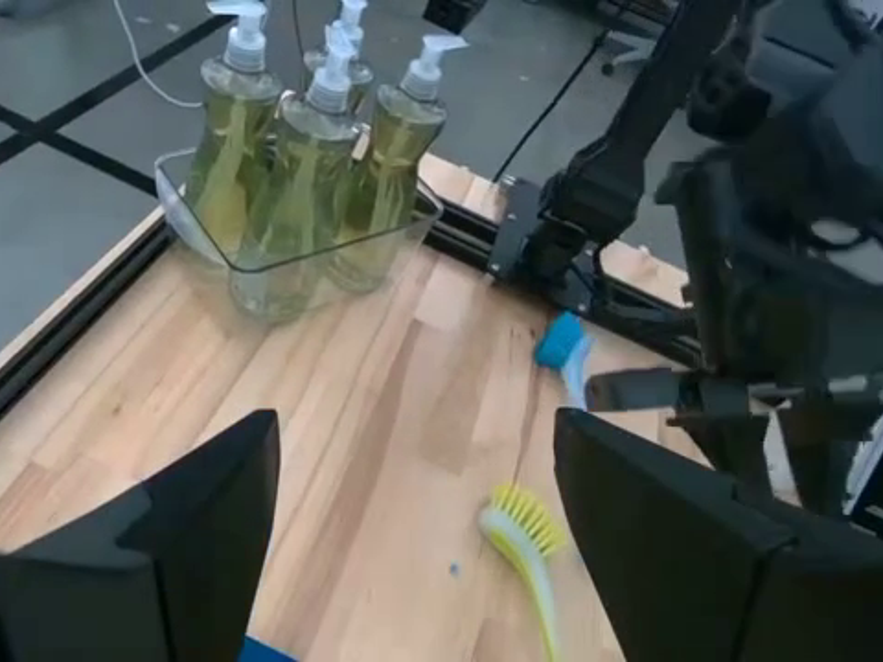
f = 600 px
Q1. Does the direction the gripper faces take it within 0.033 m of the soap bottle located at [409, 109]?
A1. no

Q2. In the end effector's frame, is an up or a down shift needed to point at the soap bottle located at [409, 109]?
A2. up

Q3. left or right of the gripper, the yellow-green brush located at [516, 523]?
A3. right

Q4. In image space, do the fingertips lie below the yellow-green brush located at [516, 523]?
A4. no

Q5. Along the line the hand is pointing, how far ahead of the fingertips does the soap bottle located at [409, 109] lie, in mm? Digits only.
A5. 420

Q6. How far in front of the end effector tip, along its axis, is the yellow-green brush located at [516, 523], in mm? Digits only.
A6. 290

